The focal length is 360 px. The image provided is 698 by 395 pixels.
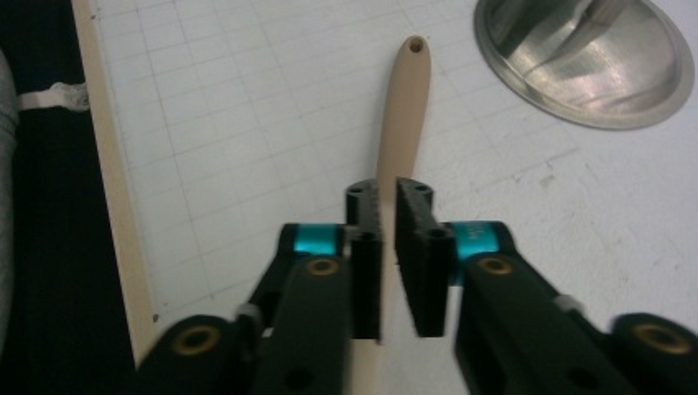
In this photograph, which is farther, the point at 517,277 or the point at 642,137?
the point at 642,137

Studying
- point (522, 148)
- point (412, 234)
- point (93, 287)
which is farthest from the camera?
point (522, 148)

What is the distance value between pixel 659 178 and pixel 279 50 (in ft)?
0.769

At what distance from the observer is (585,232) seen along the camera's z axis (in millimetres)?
185

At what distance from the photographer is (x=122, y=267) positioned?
0.166 meters

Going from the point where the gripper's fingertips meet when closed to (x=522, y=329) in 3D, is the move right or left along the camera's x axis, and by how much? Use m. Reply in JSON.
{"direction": "right", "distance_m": 0.016}

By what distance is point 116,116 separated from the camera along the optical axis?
0.657 ft

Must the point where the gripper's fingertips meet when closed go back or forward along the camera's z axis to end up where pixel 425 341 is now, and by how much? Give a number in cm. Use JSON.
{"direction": "forward", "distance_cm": 4.6}

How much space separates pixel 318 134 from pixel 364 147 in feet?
0.088

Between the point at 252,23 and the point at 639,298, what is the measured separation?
266 mm

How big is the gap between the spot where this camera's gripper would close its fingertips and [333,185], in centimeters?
7.9

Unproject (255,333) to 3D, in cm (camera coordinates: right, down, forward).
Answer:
(-1.6, 2.3, 6.0)

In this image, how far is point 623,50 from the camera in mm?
228

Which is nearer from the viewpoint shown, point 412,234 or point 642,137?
point 412,234

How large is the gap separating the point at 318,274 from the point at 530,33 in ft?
0.793

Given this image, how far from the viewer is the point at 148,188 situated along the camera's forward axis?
0.599 ft

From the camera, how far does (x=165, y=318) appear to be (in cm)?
15.8

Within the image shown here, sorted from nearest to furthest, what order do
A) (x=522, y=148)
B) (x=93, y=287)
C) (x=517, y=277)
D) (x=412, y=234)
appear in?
(x=517, y=277)
(x=412, y=234)
(x=93, y=287)
(x=522, y=148)

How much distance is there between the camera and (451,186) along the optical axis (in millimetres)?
192

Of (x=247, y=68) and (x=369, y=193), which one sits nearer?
(x=369, y=193)

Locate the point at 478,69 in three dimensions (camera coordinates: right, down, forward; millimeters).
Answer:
(82, -80, 225)

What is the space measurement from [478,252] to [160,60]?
8.71 inches

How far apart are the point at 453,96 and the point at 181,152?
159 mm

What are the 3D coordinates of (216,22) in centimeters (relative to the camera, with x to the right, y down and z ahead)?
(-8.6, -11.3, 23.1)

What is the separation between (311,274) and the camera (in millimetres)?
66

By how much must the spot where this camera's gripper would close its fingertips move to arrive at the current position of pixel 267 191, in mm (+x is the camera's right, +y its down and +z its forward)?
(-51, -9, 73)

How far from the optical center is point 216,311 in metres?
0.159
